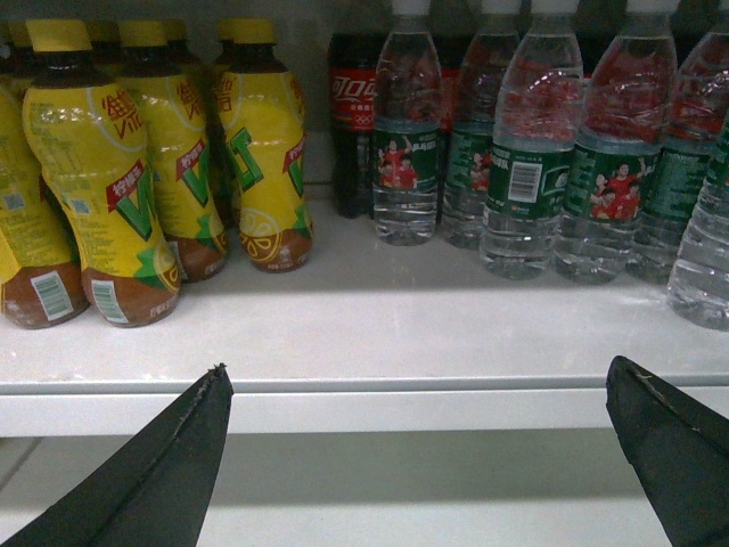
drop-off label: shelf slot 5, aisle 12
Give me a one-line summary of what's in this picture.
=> Plastic drink bottles stand on a white shelf, with yellow-labelled tea on the left and cola and clear water bottles further right, and two dark gripper fingers reach in from below.
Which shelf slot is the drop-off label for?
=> slot 5
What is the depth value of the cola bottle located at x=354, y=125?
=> 0.463 m from the camera.
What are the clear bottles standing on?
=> a white shelf
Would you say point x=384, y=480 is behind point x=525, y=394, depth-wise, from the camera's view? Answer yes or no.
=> yes
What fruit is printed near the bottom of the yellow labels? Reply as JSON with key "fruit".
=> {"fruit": "lemon"}
